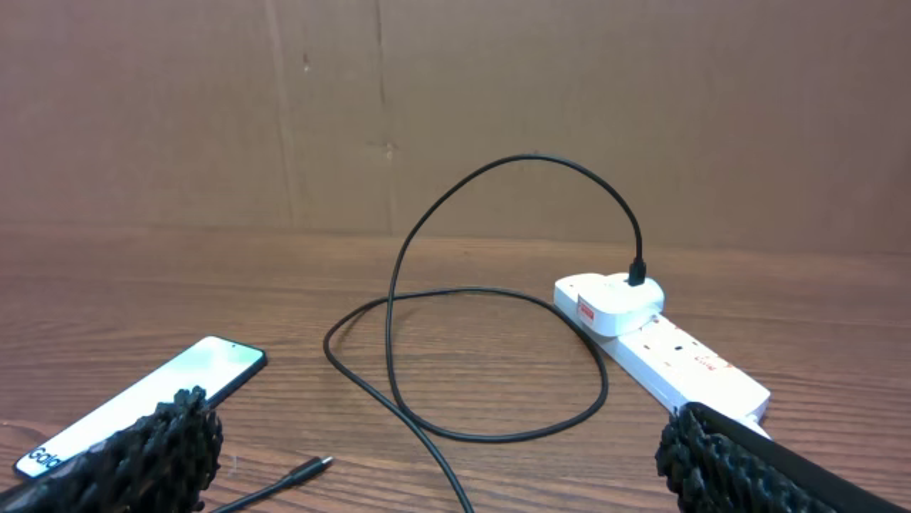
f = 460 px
[request] What's the sideways correction so the jaws line up with the phone at (x=217, y=364)?
[reply] Left: 20.1 cm
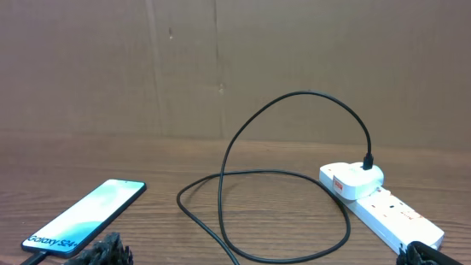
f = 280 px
[request] What's the sideways correction so the jaws line up with the phone at (x=61, y=238)?
[reply] Left: 26.4 cm
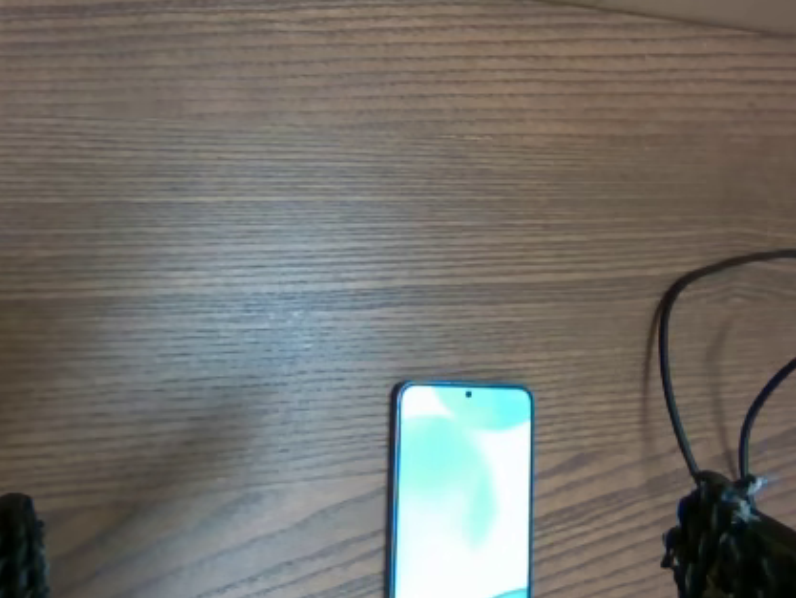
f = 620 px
[request] What's the sideways correction so the jaws line up with the phone at (x=464, y=423)?
[reply] Right: 6.1 cm
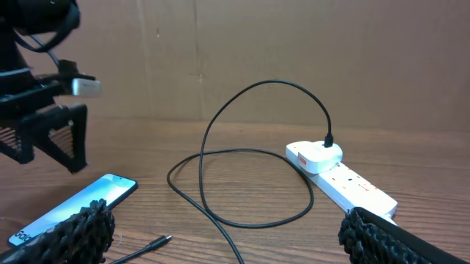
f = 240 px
[request] What's the sideways correction so the jaws line up with the phone at (x=113, y=187)?
[reply] Left: 19.8 cm
